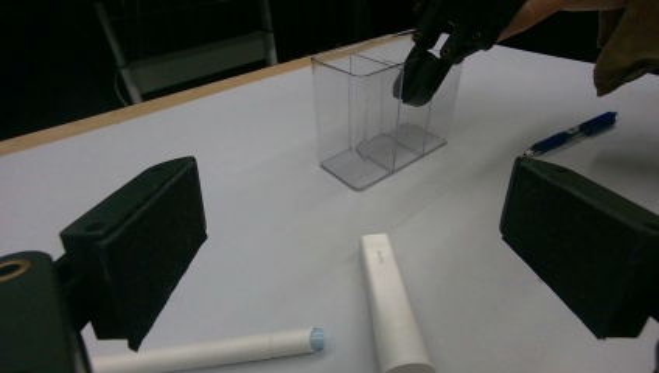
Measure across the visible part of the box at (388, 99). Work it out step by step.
Physical size ≈ 11.6 cm
Opposite edges: (385, 47), (394, 171)
Size in the image = √((394 - 385)² + (171 - 47)²) = 124 px
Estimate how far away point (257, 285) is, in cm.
22.2
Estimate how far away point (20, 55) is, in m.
1.433
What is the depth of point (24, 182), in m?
0.327
